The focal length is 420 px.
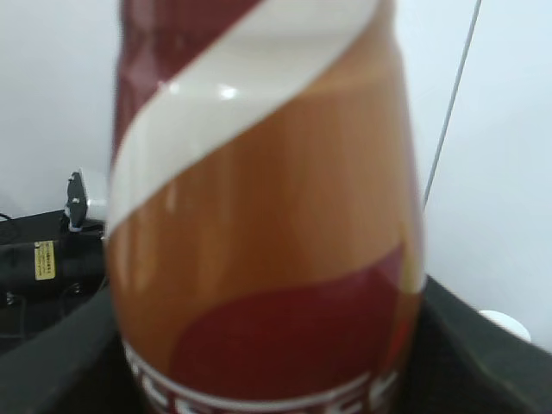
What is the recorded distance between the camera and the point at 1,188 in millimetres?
491

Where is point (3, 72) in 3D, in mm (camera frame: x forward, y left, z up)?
(436, 281, 121)

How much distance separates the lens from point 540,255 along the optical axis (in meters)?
0.417

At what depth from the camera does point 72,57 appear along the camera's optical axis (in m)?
0.432

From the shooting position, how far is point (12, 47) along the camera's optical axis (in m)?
0.426

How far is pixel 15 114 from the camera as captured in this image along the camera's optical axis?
456 mm

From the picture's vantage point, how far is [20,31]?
42.0 cm

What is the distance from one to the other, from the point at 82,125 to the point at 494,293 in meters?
0.469

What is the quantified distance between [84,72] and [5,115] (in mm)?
102

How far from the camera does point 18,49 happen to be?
1.401 ft

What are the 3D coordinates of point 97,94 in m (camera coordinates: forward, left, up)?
(0.448, 0.189, 0.102)

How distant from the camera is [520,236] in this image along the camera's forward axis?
1.388 feet
